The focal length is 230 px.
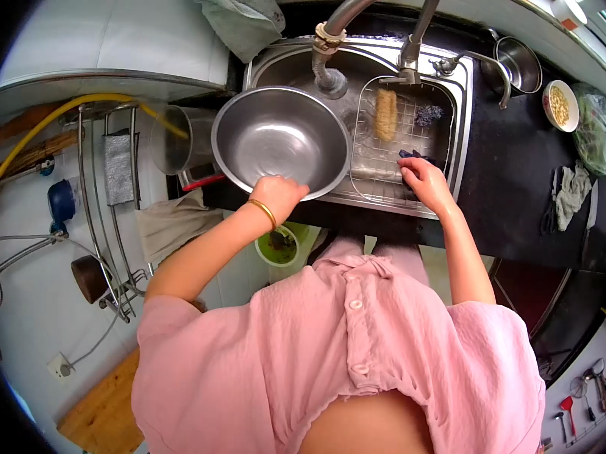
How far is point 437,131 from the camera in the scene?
21.06 inches

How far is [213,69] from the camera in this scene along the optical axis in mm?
435

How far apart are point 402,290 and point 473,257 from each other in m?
0.162

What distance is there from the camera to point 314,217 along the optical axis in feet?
2.535

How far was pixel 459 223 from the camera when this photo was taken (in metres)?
0.333

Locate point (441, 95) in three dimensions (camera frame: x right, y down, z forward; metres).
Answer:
(0.366, -0.357, 0.472)

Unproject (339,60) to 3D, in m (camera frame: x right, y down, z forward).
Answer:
(0.104, -0.522, 0.587)

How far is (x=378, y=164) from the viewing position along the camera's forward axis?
0.663 metres

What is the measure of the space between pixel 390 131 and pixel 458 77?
236 mm

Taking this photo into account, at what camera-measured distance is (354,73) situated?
59.7 centimetres

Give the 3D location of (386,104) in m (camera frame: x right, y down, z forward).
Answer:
(0.202, -0.304, 0.492)

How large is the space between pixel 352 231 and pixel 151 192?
660mm

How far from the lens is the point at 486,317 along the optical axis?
0.190 metres

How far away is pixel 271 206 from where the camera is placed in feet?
1.225

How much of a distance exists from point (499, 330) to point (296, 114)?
1.866 feet

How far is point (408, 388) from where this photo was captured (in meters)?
0.137
